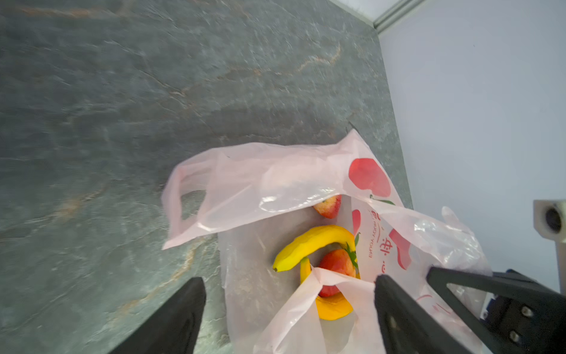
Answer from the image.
Query: Distance from camera: which is greater, the leafy strawberry located at (336,264) or point (111,45)?
Result: For the leafy strawberry located at (336,264) versus point (111,45), the deeper object is the leafy strawberry located at (336,264).
Query: Distance from camera: which is greater, point (137,70) or point (230,46)?
Result: For point (137,70) versus point (230,46), the deeper object is point (230,46).
Query: Distance from camera: which is greater, point (508,100) or point (106,243)?
Result: For point (508,100) versus point (106,243), the deeper object is point (508,100).
Query: Distance from camera: which is greater, point (64,181) or point (303,20)?
Result: For point (64,181) versus point (303,20), the deeper object is point (303,20).
Query: What distance separates the leafy strawberry located at (336,264) from point (106,243)?
Result: The straight-line distance between the leafy strawberry located at (336,264) and point (106,243) is 29.3 centimeters.
Query: need distance point (64,181) to point (508,100)
Result: The estimated distance from point (508,100) to point (64,181) is 76.9 centimeters.
Query: Point (303,20) and point (111,45): distance?
Result: The straight-line distance between point (303,20) and point (111,45) is 33.8 centimeters.
